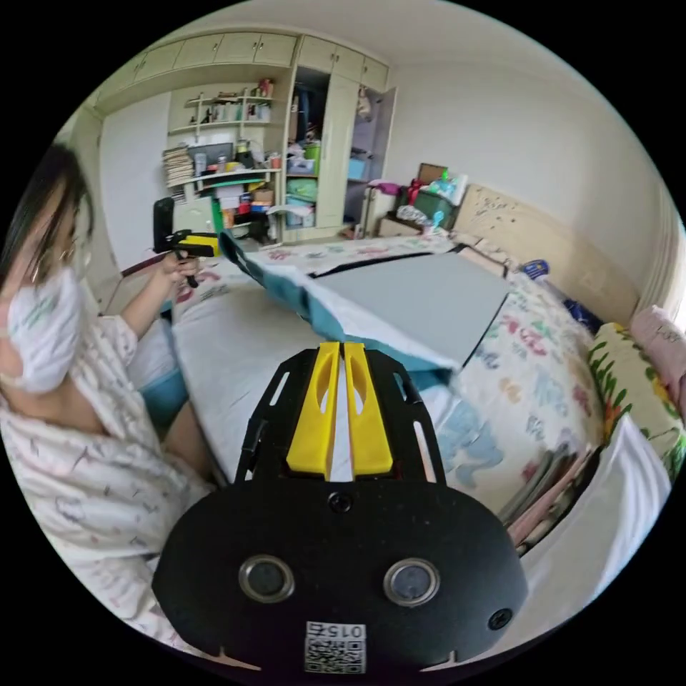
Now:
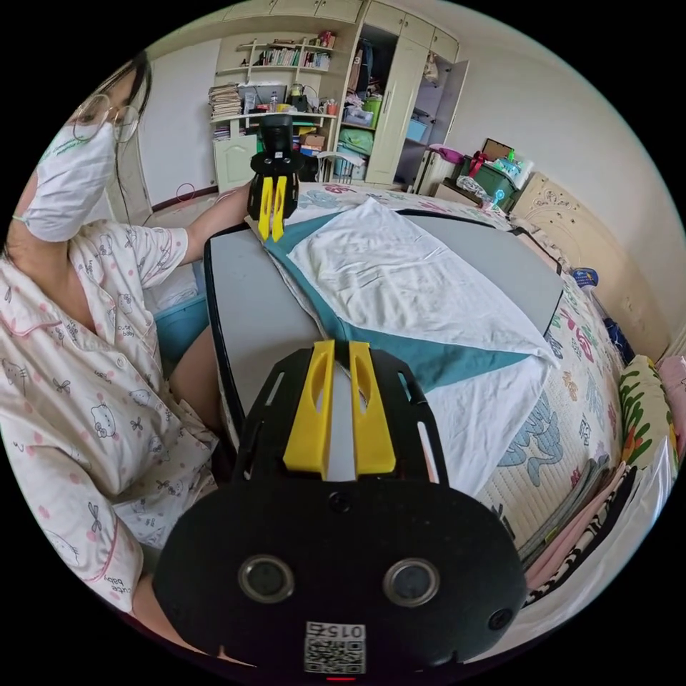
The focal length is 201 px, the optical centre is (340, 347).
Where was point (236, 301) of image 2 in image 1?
[212, 385]
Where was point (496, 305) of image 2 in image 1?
[415, 345]
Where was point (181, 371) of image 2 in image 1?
[175, 433]
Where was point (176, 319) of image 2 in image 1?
[161, 390]
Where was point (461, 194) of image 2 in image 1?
[403, 224]
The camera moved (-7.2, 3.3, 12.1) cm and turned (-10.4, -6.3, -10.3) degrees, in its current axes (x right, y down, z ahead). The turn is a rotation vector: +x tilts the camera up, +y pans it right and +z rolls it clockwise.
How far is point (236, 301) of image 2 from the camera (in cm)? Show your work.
Match in image 1: (212, 385)
Lens distortion: too large to triangulate
Estimated depth ≈ 27.2 cm
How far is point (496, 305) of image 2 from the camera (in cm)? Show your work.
Match in image 1: (415, 345)
Lens distortion: too large to triangulate
Estimated depth ≈ 32.9 cm
